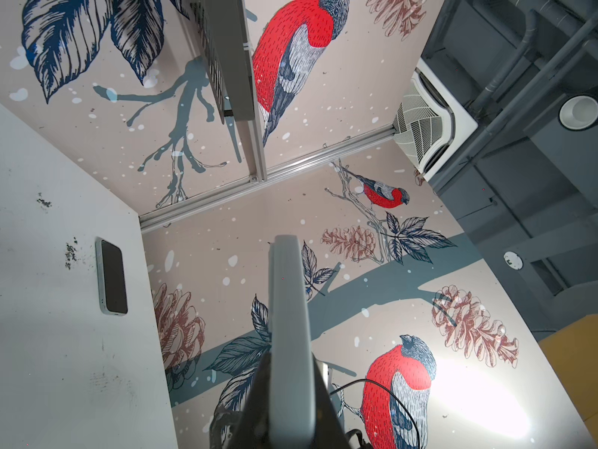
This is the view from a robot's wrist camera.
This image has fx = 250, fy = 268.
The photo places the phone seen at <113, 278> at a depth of 51cm.
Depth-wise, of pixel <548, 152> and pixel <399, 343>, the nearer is pixel <399, 343>.
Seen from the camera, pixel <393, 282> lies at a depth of 76cm.
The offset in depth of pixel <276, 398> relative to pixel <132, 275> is -55cm.
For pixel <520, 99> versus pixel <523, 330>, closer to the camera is pixel <523, 330>.
